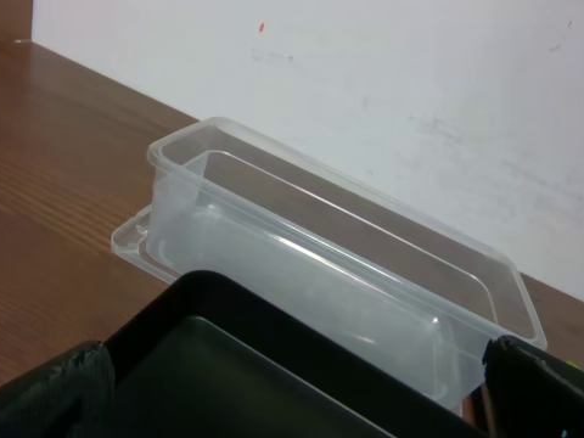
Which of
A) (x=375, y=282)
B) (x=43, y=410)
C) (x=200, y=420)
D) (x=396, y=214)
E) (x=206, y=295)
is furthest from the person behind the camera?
(x=396, y=214)

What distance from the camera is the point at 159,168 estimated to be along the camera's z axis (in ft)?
0.932

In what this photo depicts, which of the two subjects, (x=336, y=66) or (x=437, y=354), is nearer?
(x=437, y=354)

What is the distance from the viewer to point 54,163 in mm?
402

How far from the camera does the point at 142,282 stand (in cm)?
31.7

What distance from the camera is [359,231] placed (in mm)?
407

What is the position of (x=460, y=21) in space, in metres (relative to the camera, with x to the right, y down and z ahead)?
(0.213, -0.250, 0.494)

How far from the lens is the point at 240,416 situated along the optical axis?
25.4 centimetres

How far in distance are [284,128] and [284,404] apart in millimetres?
425

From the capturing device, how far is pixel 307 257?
28.0 centimetres

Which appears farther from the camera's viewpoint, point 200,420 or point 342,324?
point 342,324

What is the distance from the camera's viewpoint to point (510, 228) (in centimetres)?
59.3

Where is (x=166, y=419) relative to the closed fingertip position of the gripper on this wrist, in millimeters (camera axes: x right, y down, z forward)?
(-75, 86, 140)

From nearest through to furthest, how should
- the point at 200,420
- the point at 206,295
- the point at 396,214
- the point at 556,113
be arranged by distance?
1. the point at 200,420
2. the point at 206,295
3. the point at 396,214
4. the point at 556,113

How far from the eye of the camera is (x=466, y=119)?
54.2 centimetres

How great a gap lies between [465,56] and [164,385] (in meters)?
0.511

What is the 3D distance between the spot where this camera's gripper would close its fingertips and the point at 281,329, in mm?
198

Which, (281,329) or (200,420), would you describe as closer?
(200,420)

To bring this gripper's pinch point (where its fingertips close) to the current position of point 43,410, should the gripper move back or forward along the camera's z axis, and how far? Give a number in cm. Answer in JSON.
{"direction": "back", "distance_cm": 2.0}

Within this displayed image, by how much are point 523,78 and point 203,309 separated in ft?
1.606

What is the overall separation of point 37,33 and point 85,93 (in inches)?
7.01

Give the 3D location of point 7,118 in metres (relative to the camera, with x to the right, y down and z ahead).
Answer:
(-0.316, -0.111, 0.439)

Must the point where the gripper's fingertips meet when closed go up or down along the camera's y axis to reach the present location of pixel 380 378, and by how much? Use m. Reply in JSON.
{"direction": "down", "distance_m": 0.078}

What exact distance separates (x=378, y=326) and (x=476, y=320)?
0.220 feet

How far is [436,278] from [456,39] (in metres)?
0.316

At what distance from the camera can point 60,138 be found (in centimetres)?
44.6

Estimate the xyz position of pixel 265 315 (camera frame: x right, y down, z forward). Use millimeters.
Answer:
(-19, 71, 289)
